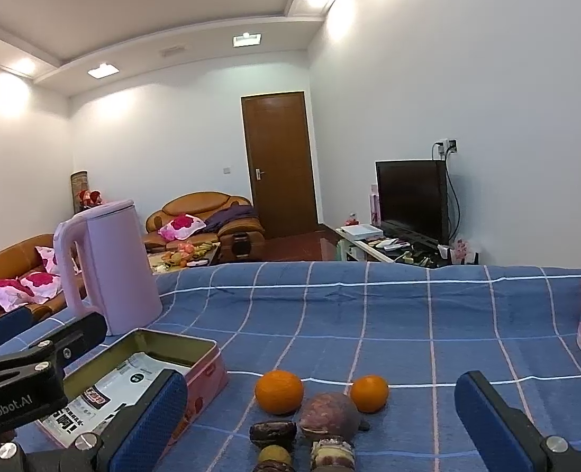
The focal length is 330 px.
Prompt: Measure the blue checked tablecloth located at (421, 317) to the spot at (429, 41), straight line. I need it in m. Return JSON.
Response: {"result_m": 1.78}

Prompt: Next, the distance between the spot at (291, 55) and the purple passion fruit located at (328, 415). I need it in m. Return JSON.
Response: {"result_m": 4.86}

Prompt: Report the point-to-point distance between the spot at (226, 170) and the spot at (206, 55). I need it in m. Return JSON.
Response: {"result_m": 1.69}

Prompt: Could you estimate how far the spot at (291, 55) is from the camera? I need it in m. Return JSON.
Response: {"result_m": 4.20}

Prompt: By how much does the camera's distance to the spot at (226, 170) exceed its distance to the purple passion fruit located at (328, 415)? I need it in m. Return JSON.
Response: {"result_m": 4.10}

